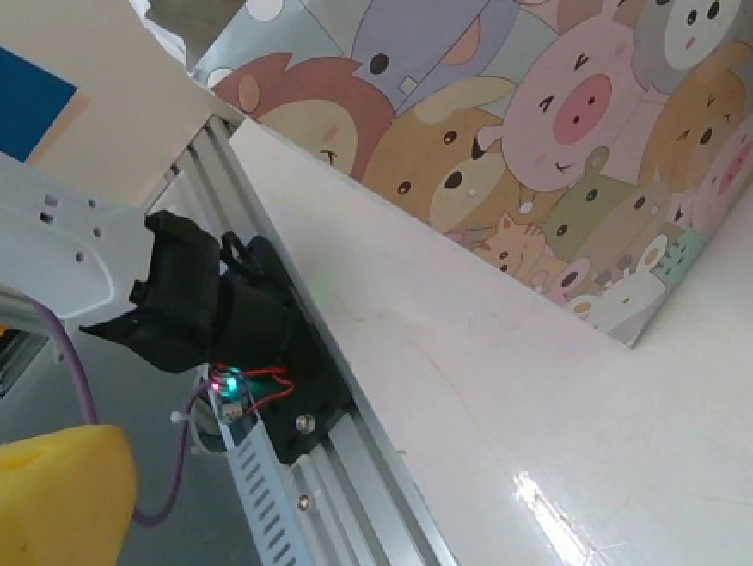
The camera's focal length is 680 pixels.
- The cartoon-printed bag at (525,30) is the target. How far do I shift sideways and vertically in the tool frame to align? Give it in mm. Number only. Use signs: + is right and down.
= 18, -32
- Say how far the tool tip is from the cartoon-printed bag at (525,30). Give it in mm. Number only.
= 143
